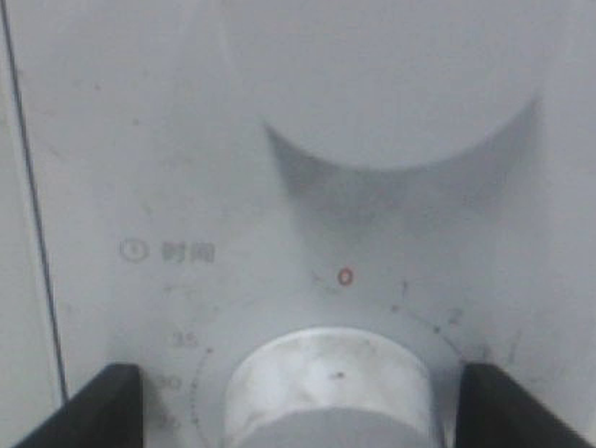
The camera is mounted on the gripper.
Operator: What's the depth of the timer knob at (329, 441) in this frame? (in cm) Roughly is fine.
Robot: Around 11 cm.
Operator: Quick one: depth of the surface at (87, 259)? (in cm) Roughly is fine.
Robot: About 11 cm.
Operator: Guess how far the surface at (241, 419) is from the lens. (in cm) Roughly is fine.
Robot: The depth is 11 cm.
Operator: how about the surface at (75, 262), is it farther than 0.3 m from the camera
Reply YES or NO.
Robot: NO
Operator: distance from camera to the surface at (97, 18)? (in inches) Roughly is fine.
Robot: 4 in.
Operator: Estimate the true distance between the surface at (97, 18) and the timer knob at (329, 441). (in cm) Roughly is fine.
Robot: That's roughly 7 cm.
